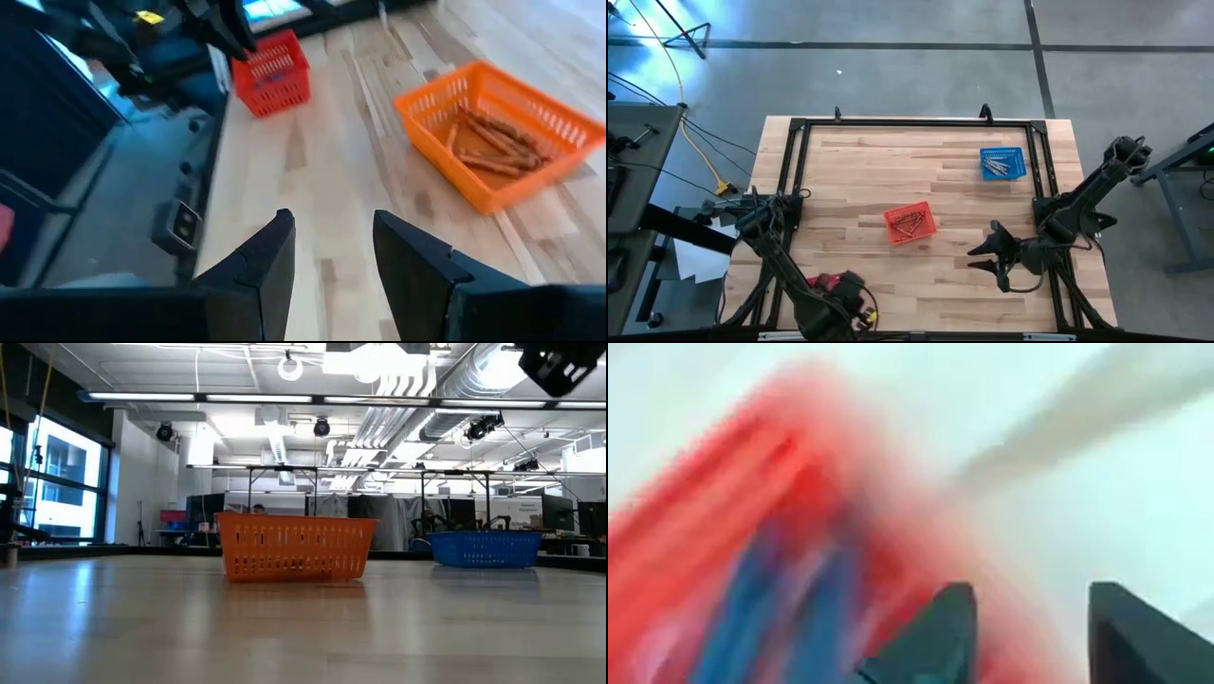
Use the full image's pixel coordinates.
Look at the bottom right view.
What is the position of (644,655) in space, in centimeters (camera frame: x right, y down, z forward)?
(-7.7, 4.1, 21.5)

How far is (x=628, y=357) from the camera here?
0.222 metres

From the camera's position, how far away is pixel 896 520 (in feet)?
0.701

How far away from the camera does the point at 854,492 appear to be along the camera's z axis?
21.4cm

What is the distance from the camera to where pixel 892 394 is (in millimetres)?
212

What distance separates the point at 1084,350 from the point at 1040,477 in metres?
0.039

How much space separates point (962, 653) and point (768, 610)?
0.460ft

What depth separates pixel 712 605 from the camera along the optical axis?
8.27 inches

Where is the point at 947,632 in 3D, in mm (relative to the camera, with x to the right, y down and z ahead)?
(4, 14, 84)

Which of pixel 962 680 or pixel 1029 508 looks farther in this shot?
pixel 1029 508

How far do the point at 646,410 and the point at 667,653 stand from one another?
7.3 centimetres

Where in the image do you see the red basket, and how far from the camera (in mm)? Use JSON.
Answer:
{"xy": [681, 665], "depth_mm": 215}

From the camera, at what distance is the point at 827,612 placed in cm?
21.3

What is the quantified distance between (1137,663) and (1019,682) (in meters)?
0.141

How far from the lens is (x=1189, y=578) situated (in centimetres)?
20.4

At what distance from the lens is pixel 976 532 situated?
21.1 centimetres

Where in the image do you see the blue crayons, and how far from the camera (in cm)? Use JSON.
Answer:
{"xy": [757, 643], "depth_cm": 21.2}
